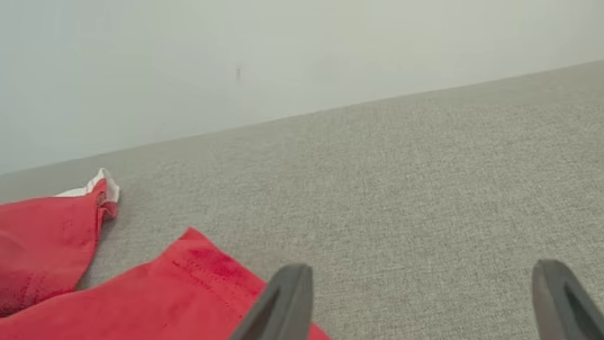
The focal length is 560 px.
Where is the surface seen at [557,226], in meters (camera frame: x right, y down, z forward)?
(0.118, 0.024, 0.240)

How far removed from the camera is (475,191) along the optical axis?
0.28 metres

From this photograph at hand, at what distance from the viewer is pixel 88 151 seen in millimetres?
708

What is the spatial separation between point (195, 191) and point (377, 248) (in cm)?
14.6

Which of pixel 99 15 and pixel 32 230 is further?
pixel 99 15

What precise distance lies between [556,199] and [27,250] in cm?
26.7

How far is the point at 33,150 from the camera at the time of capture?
2.346 feet

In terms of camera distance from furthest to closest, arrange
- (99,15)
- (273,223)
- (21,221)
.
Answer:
(99,15)
(21,221)
(273,223)

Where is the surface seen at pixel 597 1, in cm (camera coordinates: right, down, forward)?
(30.8, -18.2, 56.0)

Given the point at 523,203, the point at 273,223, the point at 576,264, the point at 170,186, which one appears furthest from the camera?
the point at 170,186

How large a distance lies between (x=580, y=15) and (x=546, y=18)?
0.04m

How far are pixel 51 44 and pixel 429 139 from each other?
18.10 inches

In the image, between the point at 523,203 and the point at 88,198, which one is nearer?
the point at 523,203

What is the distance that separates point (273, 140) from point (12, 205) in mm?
165

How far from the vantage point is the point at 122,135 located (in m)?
0.69

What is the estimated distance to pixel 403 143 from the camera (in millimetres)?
360

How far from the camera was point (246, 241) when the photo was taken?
11.70 inches

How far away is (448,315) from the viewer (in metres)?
0.21

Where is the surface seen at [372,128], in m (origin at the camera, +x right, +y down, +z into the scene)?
(0.050, -0.029, 0.397)

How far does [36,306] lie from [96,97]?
0.45 m

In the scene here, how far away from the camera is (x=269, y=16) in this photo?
619 mm

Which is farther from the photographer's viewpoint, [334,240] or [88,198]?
[88,198]

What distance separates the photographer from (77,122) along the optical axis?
694mm
